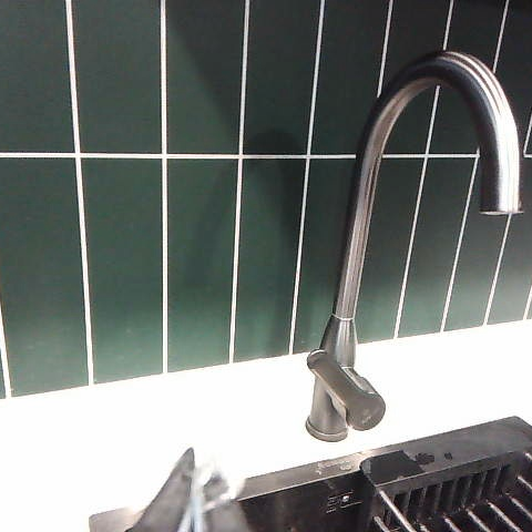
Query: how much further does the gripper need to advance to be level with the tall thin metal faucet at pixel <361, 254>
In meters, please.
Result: Roughly 0.373 m.
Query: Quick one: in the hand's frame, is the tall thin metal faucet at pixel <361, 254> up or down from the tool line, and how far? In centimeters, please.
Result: It's 14.8 cm down.
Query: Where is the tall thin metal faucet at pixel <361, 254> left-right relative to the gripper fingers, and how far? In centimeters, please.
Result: My estimate is 11.6 cm to the right.
